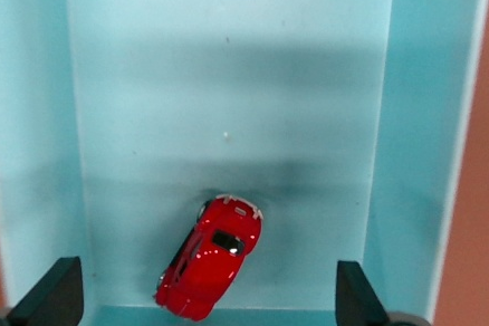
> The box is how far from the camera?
About 0.25 m
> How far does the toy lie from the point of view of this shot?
About 0.30 m
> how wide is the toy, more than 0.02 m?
Yes
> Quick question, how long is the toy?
About 0.10 m
